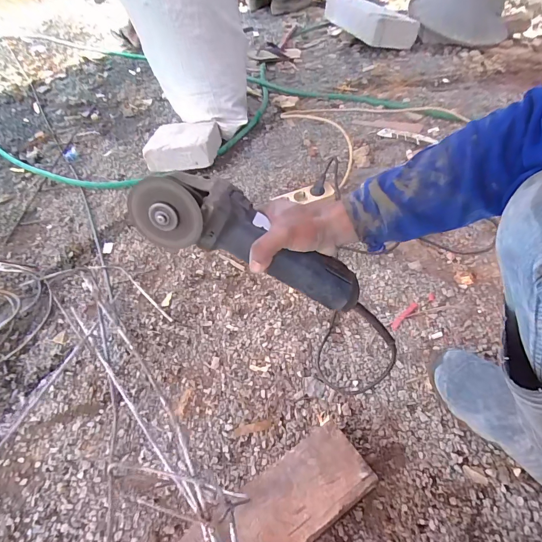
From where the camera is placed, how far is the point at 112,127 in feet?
4.320

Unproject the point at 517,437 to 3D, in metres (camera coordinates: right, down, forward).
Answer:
(0.324, 0.219, 0.446)

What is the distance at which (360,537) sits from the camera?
0.447 meters

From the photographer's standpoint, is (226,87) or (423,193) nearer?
(423,193)

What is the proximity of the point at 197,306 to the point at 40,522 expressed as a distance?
1.369ft

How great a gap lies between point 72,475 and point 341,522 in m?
0.412

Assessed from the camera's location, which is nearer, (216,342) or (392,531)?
(392,531)

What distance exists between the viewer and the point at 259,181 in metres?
1.018

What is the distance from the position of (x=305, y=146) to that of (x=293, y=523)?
3.252ft

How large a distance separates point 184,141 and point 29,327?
0.613 metres

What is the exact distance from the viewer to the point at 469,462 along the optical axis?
0.489 meters

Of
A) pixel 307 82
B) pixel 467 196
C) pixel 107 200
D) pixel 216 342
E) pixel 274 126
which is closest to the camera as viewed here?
pixel 467 196

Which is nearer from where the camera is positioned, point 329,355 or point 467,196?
point 467,196

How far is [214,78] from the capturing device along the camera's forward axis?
3.432 feet

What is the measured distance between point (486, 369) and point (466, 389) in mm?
49

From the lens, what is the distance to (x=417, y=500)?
467mm

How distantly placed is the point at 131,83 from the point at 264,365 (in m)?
1.452

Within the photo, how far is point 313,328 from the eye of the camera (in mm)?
677

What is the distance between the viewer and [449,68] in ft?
4.670

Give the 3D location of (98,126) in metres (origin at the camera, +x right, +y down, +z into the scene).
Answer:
(-0.628, -0.528, 1.325)

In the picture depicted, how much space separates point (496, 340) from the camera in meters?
0.607

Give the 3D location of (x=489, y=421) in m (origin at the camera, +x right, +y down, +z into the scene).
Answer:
(0.303, 0.209, 0.473)

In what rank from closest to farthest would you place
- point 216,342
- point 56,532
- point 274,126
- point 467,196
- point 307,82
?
point 467,196 < point 56,532 < point 216,342 < point 274,126 < point 307,82
